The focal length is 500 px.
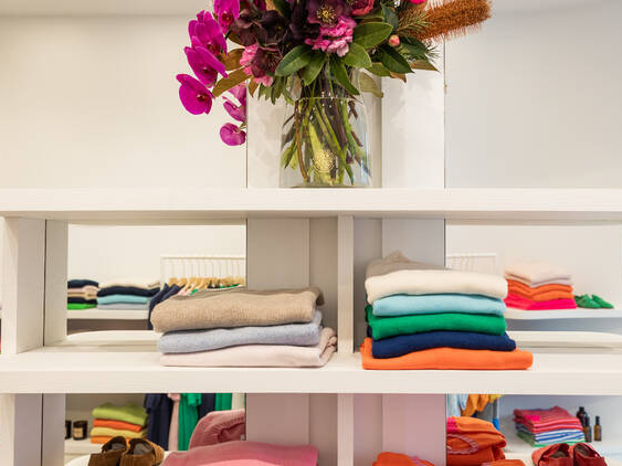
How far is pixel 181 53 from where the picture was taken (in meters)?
1.45

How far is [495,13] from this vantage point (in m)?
1.34

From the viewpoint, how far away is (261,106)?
1.02m

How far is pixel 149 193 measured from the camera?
0.78m

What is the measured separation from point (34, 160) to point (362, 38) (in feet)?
4.78

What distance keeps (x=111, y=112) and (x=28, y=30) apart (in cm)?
47

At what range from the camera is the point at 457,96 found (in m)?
1.31

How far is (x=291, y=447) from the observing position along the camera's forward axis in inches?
37.1

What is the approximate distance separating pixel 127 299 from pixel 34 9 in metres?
1.08

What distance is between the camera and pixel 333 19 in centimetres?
74

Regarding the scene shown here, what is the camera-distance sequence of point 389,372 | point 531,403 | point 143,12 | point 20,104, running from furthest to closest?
point 20,104
point 143,12
point 531,403
point 389,372

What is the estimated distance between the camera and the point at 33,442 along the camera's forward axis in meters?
0.93

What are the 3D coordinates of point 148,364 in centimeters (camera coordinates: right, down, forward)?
(-25, 21, 81)

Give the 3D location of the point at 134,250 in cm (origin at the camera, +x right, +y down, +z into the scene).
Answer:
(-41, 4, 119)

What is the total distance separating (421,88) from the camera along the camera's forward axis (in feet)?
3.30

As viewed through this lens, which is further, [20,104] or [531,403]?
[20,104]

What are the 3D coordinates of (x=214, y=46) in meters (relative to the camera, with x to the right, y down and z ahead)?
(-0.15, -0.29, 0.81)

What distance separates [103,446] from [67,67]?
1.08m

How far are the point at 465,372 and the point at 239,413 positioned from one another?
0.50 m

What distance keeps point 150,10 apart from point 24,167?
2.71 feet

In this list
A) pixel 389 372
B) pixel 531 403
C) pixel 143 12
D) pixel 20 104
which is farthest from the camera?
pixel 20 104

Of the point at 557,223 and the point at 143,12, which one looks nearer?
the point at 557,223
